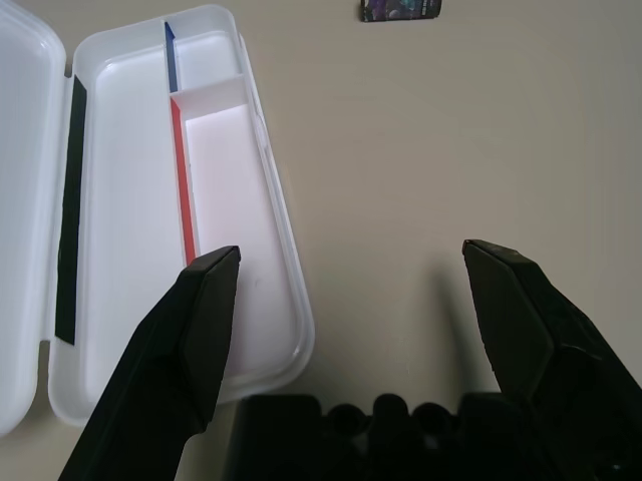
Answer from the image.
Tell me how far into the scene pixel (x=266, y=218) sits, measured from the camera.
16.0 cm.
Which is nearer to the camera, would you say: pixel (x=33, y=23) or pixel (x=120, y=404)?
Pixel (x=120, y=404).
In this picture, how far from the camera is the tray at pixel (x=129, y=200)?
16.7 cm.
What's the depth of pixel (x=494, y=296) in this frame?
10.2 cm.
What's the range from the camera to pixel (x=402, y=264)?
14.5 cm.
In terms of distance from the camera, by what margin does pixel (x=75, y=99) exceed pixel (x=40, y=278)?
4.7 cm.
